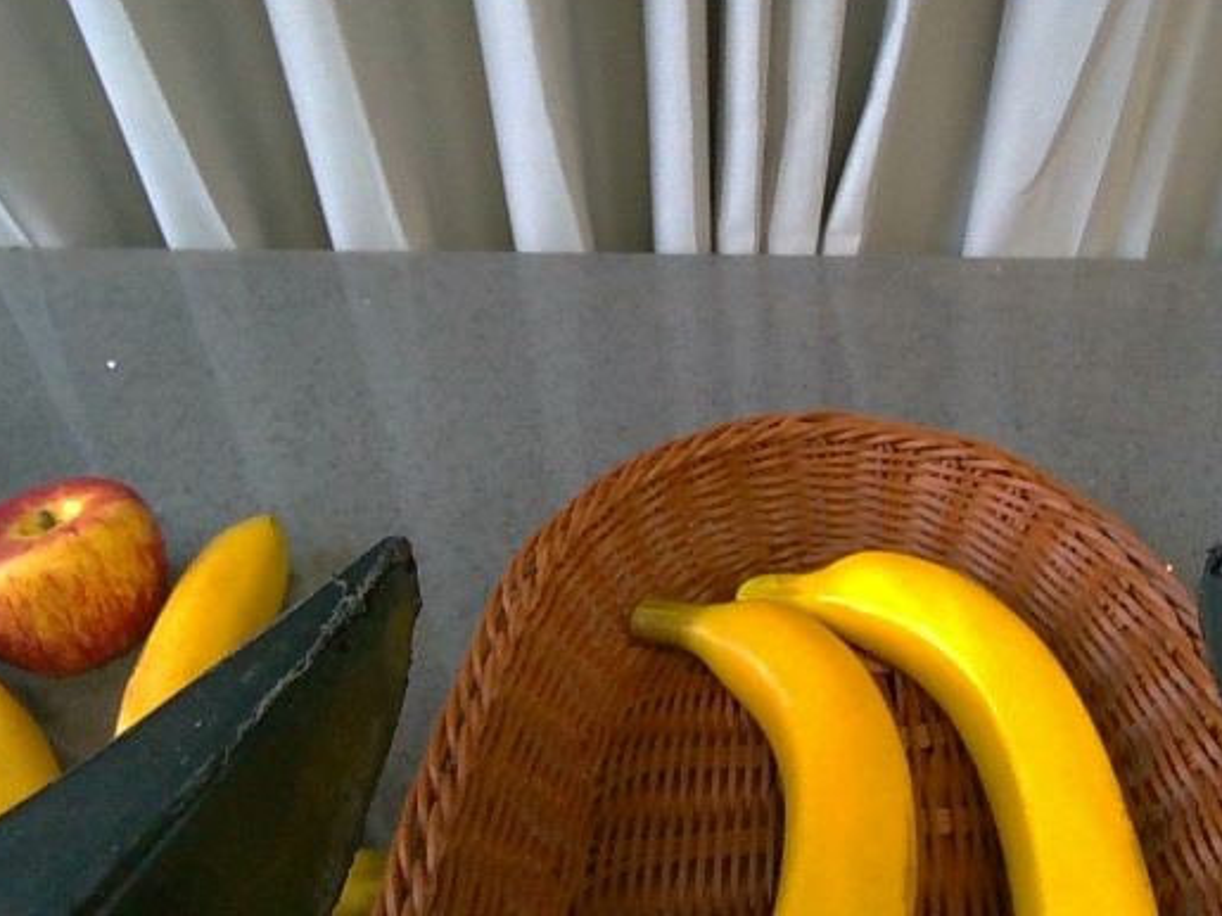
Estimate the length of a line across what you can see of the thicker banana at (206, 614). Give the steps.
Physical span: about 8.7 cm
Opposite edges: (121, 701), (283, 538)
Span in the image = sqrt((283 - 121)^2 + (701 - 538)^2) = 230 px
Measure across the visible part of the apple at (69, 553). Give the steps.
Physical span: about 7.8 cm
Opposite edges: (69, 480), (69, 672)
Span in the image = 672 - 480 = 192 px
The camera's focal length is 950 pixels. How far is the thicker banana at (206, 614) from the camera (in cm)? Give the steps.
Depth = focal length * physical span / span in the image = 950 * 8.7 / 230 = 35.9 cm
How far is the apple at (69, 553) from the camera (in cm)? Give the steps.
Depth = focal length * physical span / span in the image = 950 * 7.8 / 192 = 38.6 cm
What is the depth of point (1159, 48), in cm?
57.4
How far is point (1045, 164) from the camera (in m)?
0.606
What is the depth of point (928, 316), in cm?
60.1
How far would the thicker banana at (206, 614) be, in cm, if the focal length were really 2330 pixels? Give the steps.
Depth = focal length * physical span / span in the image = 2330 * 8.7 / 230 = 88.1 cm
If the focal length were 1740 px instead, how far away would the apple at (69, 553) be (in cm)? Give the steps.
Depth = focal length * physical span / span in the image = 1740 * 7.8 / 192 = 70.7 cm
